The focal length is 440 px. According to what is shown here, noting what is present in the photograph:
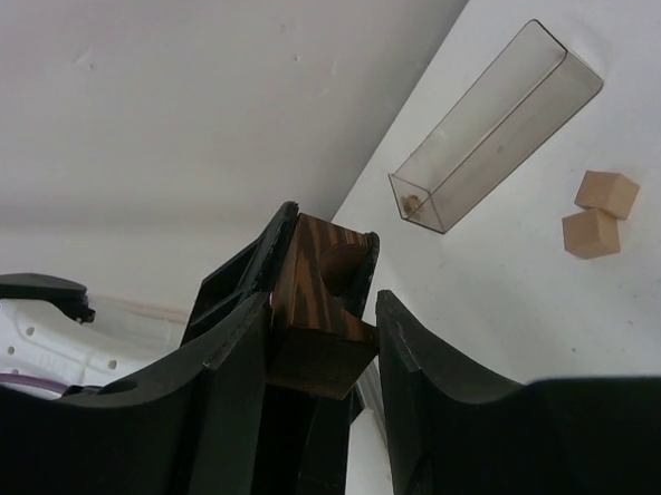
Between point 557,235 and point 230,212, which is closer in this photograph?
point 557,235

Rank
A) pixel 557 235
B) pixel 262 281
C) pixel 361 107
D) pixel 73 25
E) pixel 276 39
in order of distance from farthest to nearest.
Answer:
1. pixel 361 107
2. pixel 276 39
3. pixel 73 25
4. pixel 557 235
5. pixel 262 281

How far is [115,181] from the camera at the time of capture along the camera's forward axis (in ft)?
2.39

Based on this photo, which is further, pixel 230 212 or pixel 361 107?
pixel 230 212

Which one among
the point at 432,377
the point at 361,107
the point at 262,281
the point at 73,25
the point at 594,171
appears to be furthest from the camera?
the point at 361,107

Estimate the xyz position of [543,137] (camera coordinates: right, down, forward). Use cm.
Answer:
(21.4, -11.1, 43.5)

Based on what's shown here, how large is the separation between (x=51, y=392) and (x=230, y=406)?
13.57 inches

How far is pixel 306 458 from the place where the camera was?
18.0 centimetres

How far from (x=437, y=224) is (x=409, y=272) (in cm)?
8.1

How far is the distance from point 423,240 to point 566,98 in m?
0.22

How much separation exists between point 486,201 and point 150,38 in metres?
0.51

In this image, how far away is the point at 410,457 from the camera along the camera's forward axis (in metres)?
0.07

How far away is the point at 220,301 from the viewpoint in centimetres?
20.3

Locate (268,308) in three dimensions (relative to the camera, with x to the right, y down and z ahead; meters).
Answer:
(-0.018, 0.018, 0.132)

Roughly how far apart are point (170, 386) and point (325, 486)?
0.13 metres

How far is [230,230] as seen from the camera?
84.7cm

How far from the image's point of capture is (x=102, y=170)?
0.71 metres

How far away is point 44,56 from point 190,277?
0.45 m

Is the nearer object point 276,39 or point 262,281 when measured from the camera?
point 262,281

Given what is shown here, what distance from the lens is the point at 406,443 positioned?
0.232ft

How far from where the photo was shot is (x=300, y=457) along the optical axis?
181 mm

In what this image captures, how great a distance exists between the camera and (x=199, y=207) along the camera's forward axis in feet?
2.63

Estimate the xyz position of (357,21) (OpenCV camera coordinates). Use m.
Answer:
(0.042, -0.351, 0.677)
